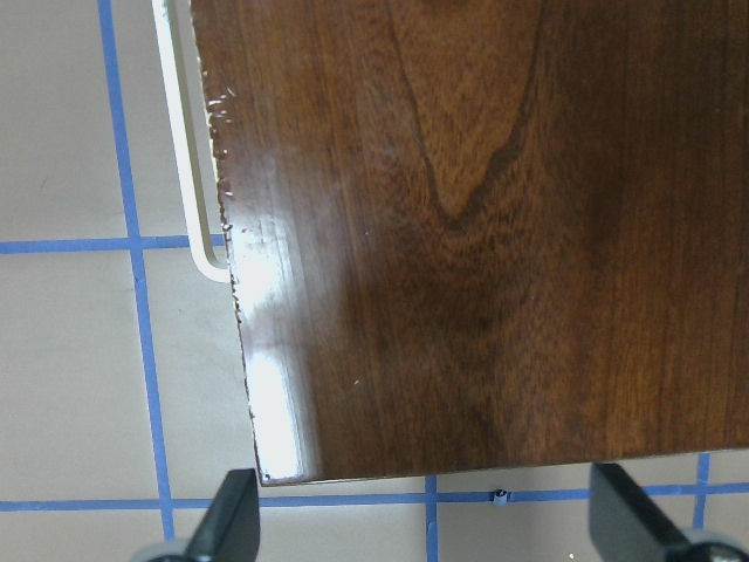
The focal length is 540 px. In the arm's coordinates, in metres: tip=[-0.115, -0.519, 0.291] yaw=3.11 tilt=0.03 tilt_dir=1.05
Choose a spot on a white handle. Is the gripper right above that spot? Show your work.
White handle: pixel (167, 34)
Going straight down, the gripper lands at: (409, 382)
Gap right in the picture ≈ -0.119 m
Gap up in the picture ≈ 0.171 m
Picture right, in the arm's axes = (cos(yaw), sin(yaw)) = (cos(3.11), sin(3.11)) = (-1.000, 0.032)
Picture up, in the arm's axes = (-sin(yaw), cos(yaw)) = (-0.032, -1.000)
Move = gap right · picture right + gap up · picture up = -0.119 · (-1.000, 0.032) + 0.171 · (-0.032, -1.000) = (0.114, -0.175) m
New position = tip + move = (-0.115, -0.519) + (0.114, -0.175) = (-0.001, -0.694) m
Length of the move = √(0.114² + (-0.175)²) = 0.209 m
Lined up (within 0.02 m)? 0.209 ≥ 0.02, so no
